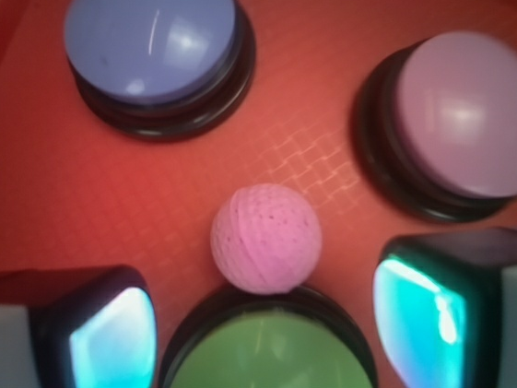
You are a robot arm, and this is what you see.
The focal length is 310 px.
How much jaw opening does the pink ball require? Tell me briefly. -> Width-wise, the pink ball comes in at 4 centimetres.
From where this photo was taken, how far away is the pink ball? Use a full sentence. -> The range from the camera to the pink ball is 10 centimetres.
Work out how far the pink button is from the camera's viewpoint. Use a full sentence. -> The pink button has a depth from the camera of 11 centimetres.
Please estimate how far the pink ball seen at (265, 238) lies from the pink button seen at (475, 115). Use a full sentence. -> The segment joining the pink ball and the pink button has a length of 9 centimetres.
